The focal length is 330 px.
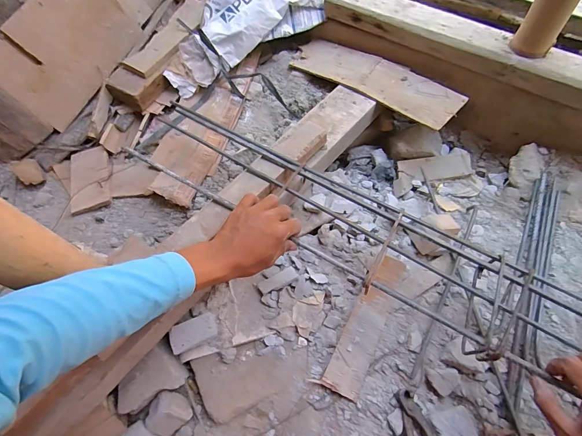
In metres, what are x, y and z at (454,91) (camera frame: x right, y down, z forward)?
(0.351, -0.272, 0.701)

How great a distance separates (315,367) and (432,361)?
0.638 ft

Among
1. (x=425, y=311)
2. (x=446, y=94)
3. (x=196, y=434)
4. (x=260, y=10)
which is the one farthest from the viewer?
(x=260, y=10)

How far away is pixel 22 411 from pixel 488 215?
2.719 ft

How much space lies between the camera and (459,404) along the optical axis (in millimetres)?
535

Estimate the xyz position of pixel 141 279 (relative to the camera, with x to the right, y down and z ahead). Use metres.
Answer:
(-0.152, 0.062, 0.332)

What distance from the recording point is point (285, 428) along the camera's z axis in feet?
1.763

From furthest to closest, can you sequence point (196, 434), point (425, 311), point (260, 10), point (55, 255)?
point (260, 10)
point (196, 434)
point (425, 311)
point (55, 255)

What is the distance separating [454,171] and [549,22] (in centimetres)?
30.2

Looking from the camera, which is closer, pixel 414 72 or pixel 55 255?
pixel 55 255

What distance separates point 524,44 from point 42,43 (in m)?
0.994

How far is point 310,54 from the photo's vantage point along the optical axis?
82.7cm

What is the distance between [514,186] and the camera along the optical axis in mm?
703

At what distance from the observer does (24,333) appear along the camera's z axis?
0.235 m

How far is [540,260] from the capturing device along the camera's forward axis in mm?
600

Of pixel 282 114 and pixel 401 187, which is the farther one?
pixel 282 114

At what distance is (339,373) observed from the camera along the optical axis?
54.0 cm

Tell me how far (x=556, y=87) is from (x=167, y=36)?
2.794ft

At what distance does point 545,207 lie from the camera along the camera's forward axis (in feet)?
2.128

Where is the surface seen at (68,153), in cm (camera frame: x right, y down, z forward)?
(-52.3, -15.1, 76.6)

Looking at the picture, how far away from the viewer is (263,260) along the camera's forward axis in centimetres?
44.1

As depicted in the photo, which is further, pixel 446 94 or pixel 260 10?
pixel 260 10

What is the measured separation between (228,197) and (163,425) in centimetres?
38.5
